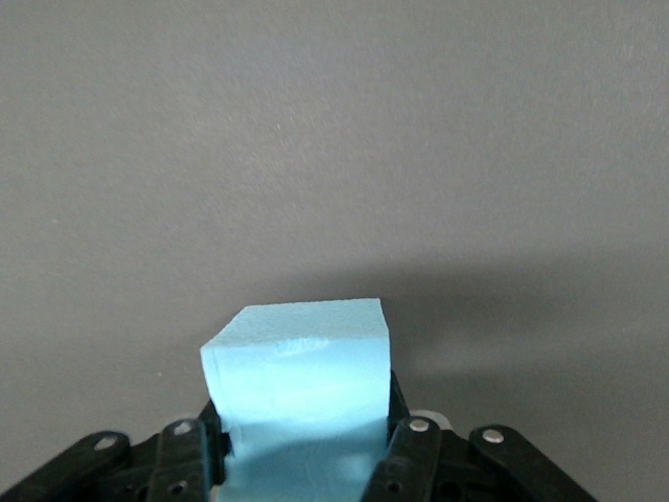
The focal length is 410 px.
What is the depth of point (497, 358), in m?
0.179
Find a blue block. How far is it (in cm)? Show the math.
Location: (298, 371)
Edges: (215, 407), (388, 399)
Apparent span = sqrt((388 - 215)**2 + (407 - 399)**2) = 173 px
Real span ~ 5.3 cm
Depth = focal length * real span / apparent span = 410 * 5.3 / 173 = 12.6 cm
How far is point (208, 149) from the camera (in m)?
0.177
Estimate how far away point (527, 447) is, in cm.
10.3
